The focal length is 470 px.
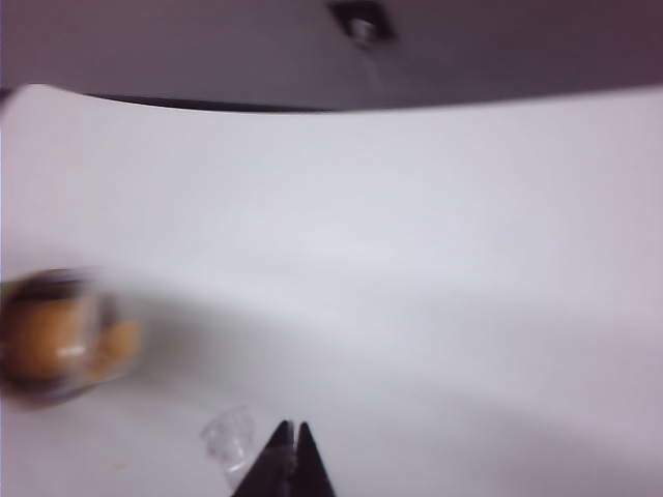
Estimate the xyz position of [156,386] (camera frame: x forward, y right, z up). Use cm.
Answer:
(32.7, -12.5, -9.7)

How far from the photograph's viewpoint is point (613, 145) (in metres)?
0.246

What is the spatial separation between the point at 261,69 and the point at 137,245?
749 millimetres

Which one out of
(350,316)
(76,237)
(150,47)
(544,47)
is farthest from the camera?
(150,47)

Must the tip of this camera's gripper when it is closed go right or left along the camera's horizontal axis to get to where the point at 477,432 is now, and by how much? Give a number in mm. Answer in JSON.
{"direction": "right", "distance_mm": 78}

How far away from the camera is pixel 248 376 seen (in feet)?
0.982

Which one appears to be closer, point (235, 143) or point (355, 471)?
point (355, 471)

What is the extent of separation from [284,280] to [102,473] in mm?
185

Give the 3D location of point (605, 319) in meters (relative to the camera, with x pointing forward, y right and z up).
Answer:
(0.225, 0.127, -0.034)

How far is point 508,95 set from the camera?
835mm

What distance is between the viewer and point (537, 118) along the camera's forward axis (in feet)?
0.881

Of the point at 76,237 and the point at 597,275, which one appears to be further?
the point at 76,237

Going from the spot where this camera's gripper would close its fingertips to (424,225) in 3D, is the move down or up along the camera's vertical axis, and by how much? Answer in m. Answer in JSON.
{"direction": "up", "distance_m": 0.050}

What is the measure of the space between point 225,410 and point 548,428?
0.614 ft

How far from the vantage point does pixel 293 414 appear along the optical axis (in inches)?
10.96

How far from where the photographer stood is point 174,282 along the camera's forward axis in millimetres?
351

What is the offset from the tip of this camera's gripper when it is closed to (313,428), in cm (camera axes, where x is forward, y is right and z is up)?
(17.5, -0.5, -6.7)

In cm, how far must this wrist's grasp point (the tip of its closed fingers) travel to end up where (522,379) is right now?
17.2

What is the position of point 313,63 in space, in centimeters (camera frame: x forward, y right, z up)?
(93.6, -4.8, 36.4)

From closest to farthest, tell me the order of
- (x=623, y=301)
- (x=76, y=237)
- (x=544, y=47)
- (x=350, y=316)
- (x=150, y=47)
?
(x=623, y=301) < (x=350, y=316) < (x=76, y=237) < (x=544, y=47) < (x=150, y=47)

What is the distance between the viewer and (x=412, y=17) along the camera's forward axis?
0.729 metres

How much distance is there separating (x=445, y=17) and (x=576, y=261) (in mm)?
588

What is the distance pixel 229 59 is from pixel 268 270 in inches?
33.30

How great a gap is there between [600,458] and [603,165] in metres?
0.143

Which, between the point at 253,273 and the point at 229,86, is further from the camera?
the point at 229,86

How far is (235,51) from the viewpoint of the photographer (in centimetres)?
98.7

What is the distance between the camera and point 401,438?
0.814 feet
